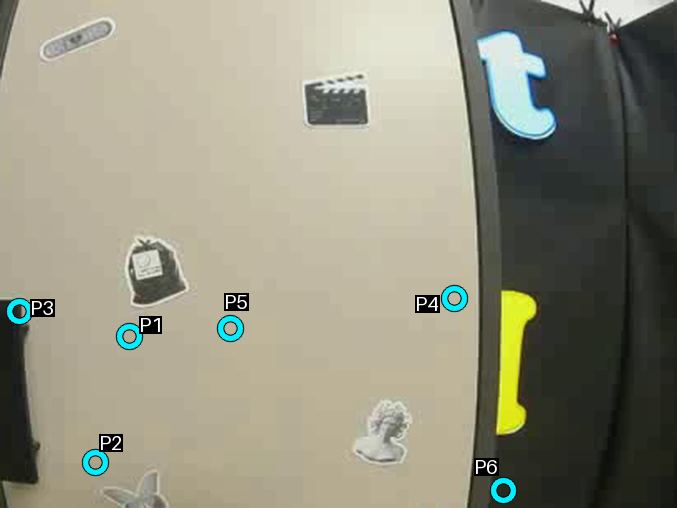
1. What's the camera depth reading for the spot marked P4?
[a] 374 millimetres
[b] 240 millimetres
[a] 374 millimetres
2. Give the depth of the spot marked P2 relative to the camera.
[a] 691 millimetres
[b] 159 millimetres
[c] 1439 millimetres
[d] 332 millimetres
[d] 332 millimetres
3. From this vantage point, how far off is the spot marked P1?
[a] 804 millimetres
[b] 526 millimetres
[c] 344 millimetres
[c] 344 millimetres
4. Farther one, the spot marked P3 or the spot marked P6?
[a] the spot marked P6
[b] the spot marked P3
[a] the spot marked P6
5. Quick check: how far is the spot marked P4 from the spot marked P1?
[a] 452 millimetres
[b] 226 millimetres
[b] 226 millimetres
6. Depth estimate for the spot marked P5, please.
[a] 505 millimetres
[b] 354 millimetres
[b] 354 millimetres
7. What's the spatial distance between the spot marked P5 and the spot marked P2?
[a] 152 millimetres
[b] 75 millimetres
[a] 152 millimetres
